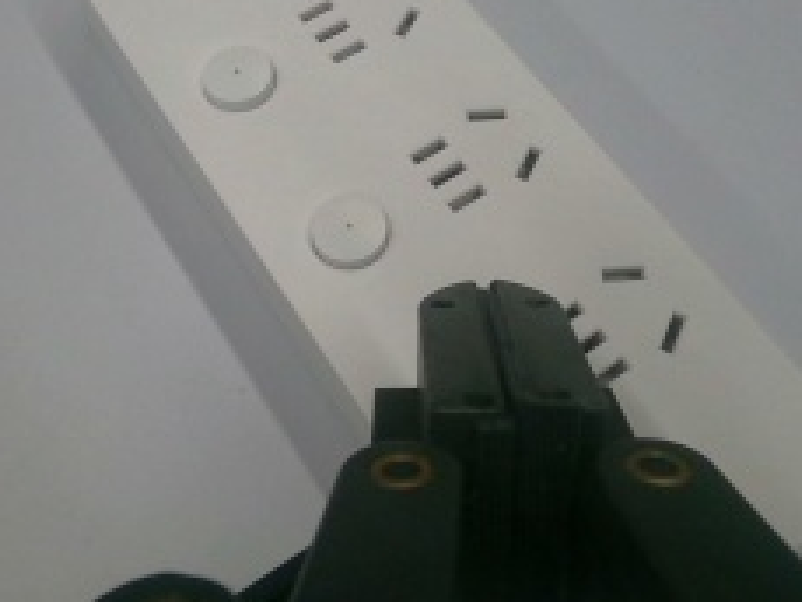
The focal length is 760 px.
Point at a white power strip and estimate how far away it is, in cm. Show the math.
Position in the image: (404, 176)
Endpoints: (298, 333), (557, 102)
Size in pixels = √((557 − 298)² + (333 − 102)²) = 347 px
Physical size ≈ 6.9 cm
Depth = focal length × physical size / size in pixels = 760 × 6.9 / 347 = 15.1 cm
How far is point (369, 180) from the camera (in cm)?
14.6
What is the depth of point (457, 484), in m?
0.069
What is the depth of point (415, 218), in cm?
14.2
